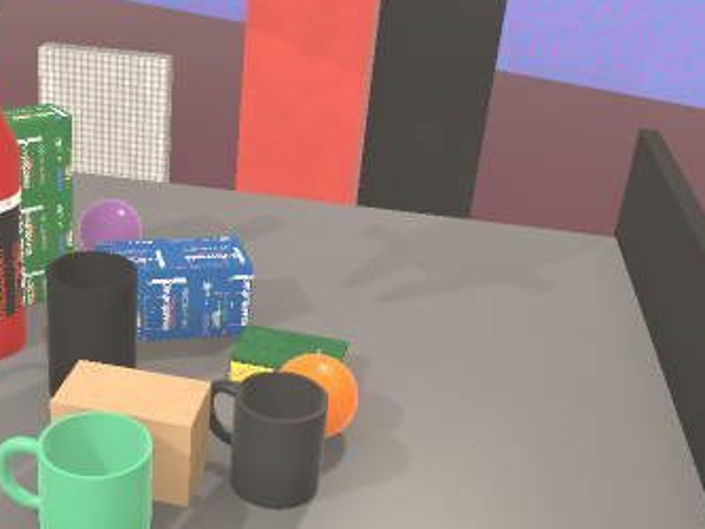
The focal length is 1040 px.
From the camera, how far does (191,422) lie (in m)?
0.72

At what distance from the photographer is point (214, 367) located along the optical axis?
923 millimetres

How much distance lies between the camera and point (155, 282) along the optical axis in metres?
0.93

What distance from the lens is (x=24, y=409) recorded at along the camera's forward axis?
0.83m

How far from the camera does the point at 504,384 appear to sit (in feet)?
3.13

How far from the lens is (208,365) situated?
3.034ft

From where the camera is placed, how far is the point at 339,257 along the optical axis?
1159 millimetres

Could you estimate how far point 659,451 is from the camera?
2.910 ft

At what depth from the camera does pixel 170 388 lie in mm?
754
